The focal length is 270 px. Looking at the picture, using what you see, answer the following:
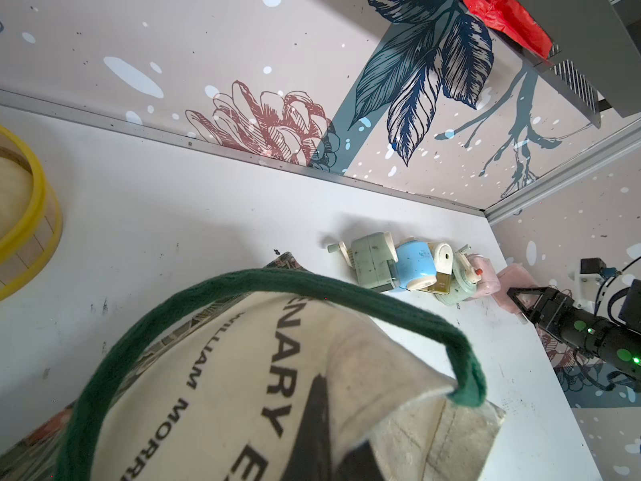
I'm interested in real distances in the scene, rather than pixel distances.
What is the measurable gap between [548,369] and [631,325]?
1.089 ft

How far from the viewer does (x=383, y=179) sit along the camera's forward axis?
62.1 centimetres

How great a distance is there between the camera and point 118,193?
32.8 cm

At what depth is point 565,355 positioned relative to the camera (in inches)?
26.91

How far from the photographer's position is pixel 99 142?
1.120ft

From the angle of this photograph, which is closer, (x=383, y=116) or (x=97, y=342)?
(x=97, y=342)

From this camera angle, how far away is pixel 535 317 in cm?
47.1

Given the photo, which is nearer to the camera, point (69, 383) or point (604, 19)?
point (604, 19)

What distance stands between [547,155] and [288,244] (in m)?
0.687

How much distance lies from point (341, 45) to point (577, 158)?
0.701 m

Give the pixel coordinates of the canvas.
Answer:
(362, 374)

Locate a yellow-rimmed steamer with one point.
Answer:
(8, 249)

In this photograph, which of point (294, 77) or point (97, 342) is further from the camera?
point (294, 77)

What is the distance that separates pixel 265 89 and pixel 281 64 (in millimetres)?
42

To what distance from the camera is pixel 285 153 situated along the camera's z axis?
1.641 feet

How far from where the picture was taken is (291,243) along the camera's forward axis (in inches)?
16.47

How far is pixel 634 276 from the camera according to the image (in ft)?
1.905

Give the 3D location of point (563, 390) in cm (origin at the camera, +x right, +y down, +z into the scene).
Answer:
(63.1, 36.3, 68.3)

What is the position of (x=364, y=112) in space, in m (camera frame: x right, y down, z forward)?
(0.077, -0.208, 0.460)
